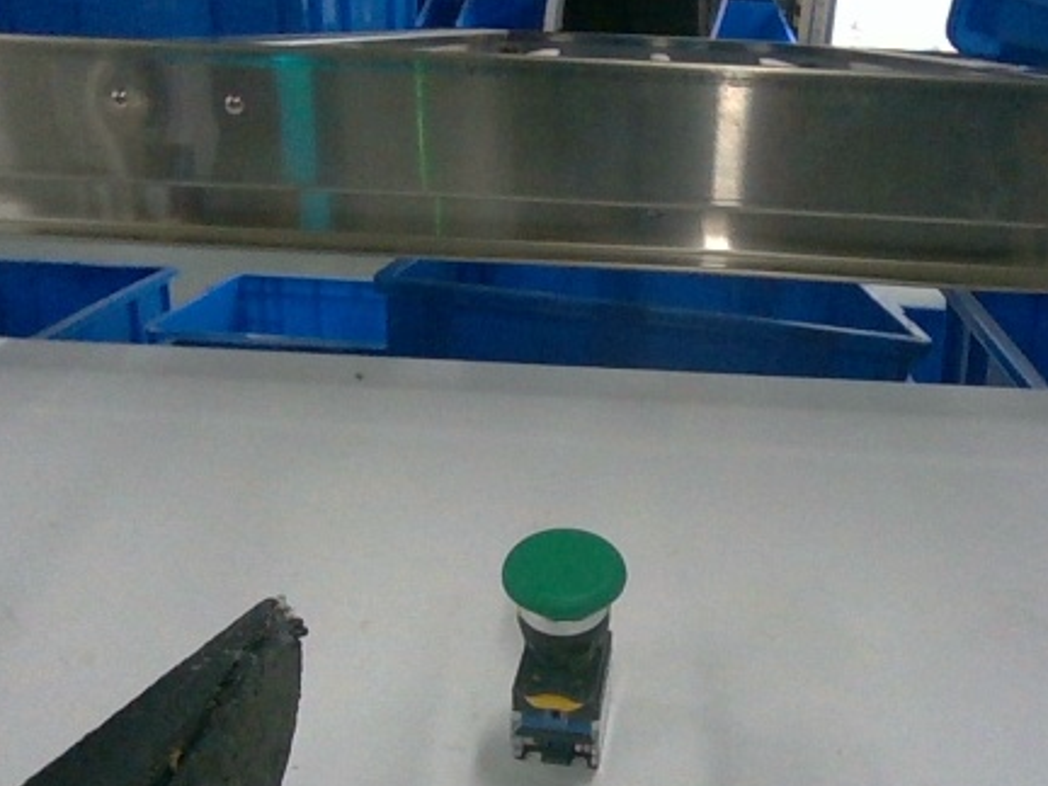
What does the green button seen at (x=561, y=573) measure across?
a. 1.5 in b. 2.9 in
a
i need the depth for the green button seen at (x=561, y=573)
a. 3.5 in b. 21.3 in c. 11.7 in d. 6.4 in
c
